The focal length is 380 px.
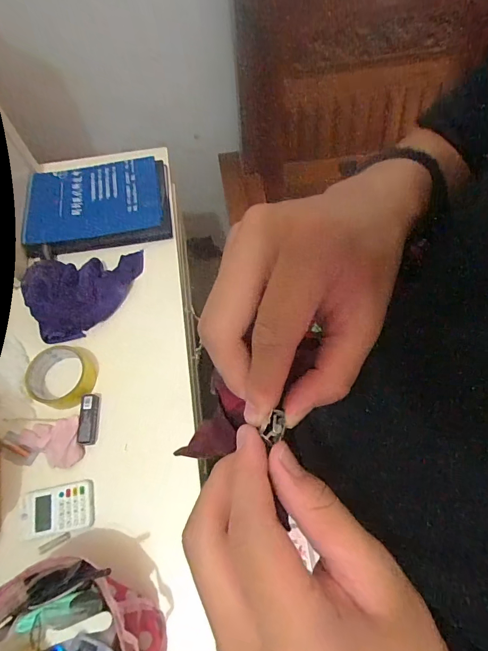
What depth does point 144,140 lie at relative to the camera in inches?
37.72

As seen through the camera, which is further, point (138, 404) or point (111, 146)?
point (111, 146)

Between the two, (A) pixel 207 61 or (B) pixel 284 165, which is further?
(B) pixel 284 165

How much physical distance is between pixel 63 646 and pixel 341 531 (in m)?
0.380

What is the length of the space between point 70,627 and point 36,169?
0.704m

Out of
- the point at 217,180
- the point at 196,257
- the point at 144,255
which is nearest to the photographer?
the point at 144,255

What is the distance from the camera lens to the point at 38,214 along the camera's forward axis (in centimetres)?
64.3

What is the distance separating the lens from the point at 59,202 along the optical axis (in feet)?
2.174

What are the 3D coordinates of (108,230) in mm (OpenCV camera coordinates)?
(-231, -163, 653)

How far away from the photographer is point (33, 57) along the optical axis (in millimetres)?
749

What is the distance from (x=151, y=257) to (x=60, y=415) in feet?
0.930

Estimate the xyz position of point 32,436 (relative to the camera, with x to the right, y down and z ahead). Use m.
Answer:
(-0.294, 0.154, 0.531)

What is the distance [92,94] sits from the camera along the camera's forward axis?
0.844m

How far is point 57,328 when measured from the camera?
1.935ft

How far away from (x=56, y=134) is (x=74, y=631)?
37.08 inches

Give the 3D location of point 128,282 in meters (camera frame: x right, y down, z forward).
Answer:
(-0.189, -0.071, 0.625)

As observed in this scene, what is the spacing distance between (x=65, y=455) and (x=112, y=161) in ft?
1.669

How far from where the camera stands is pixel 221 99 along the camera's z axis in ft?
2.954

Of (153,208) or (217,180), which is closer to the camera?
(153,208)

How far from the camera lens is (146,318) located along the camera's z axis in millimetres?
623

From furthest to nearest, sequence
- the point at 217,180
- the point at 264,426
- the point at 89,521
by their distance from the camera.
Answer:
1. the point at 217,180
2. the point at 89,521
3. the point at 264,426

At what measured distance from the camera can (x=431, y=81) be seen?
2.652 ft

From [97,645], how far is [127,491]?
166 mm
